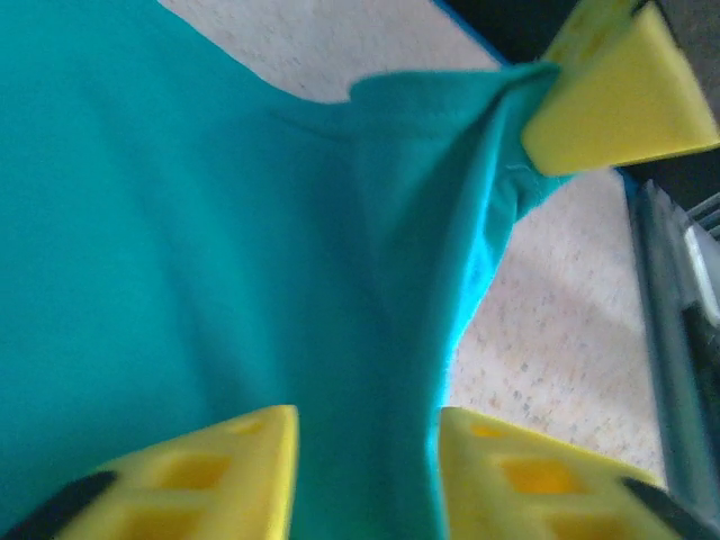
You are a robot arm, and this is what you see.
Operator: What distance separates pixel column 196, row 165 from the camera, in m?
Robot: About 0.158 meters
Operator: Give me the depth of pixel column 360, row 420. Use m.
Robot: About 0.138 meters
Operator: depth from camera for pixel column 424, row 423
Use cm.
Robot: About 11.8 centimeters
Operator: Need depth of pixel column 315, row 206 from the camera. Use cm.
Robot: About 18.1 centimeters
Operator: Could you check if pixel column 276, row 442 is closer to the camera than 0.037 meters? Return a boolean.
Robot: False
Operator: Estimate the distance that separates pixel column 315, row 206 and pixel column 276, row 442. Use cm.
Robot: About 11.7 centimeters
